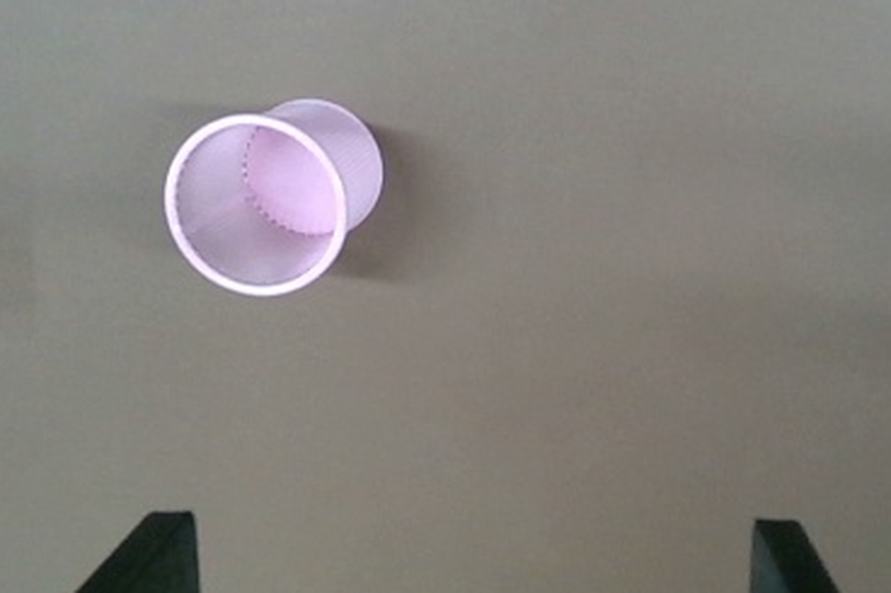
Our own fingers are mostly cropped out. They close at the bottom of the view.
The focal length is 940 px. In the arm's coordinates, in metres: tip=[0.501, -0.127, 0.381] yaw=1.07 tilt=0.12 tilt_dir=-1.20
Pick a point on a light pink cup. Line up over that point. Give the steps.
Light pink cup: at (267, 197)
Going straight down, the gripper lands at: (566, 209)
Gap right in the image ≈ -0.173 m
Gap up in the image ≈ 0.010 m
Image right, in the arm's axes = (cos(yaw), sin(yaw)) = (cos(1.07), sin(1.07)) = (0.480, 0.877)
Image up, in the arm's axes = (-sin(yaw), cos(yaw)) = (-0.877, 0.480)
Move = gap right · image right + gap up · image up = -0.173 · (0.480, 0.877) + 0.010 · (-0.877, 0.480) = (-0.092, -0.147) m
Goal = tip + move = (0.501, -0.127) + (-0.092, -0.147) = (0.409, -0.274) m
Distance to move = √((-0.092)² + (-0.147)²) = 0.173 m
Lined up to begin with (within 0.02 m)? 0.173 ≥ 0.02, so no
